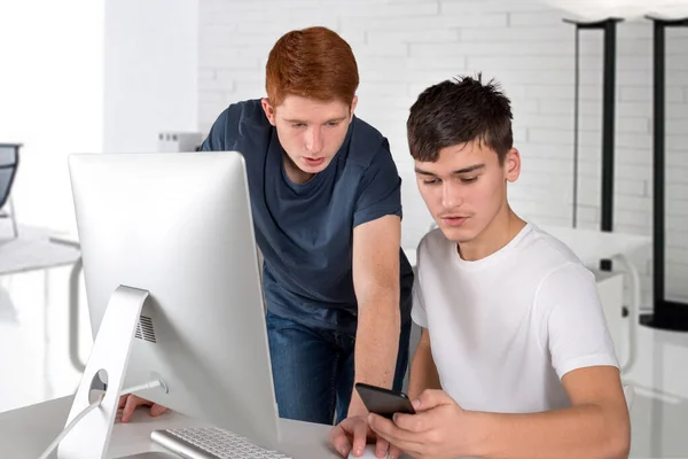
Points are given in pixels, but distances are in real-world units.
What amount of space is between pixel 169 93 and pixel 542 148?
226cm

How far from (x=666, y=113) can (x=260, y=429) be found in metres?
2.72

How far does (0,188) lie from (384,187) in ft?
12.6

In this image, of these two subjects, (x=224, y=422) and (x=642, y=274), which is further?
(x=642, y=274)

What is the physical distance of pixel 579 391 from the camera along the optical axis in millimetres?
1169

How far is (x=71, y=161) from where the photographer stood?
48.1 inches

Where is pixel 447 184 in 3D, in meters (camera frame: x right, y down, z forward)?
(0.15, -0.07, 1.33)

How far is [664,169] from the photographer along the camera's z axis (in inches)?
134

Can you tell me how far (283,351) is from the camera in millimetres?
1812

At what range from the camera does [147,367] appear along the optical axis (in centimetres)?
120

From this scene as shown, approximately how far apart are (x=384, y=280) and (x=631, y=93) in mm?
2336

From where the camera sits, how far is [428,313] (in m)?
1.47

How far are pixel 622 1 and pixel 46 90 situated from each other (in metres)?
3.00

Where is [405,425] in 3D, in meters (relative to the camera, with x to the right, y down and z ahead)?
(0.07, 0.22, 1.03)

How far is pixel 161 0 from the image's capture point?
5098 mm

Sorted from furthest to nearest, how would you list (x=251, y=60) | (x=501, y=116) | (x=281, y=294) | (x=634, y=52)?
(x=251, y=60) > (x=634, y=52) > (x=281, y=294) > (x=501, y=116)

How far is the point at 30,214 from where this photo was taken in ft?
16.2

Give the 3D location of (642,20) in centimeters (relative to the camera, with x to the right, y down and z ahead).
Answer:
(111, -77, 342)

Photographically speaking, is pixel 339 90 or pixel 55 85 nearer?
pixel 339 90

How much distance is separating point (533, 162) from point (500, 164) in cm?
244

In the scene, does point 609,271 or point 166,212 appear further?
point 609,271

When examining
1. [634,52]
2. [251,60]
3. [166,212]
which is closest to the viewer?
[166,212]

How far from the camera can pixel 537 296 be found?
1308mm
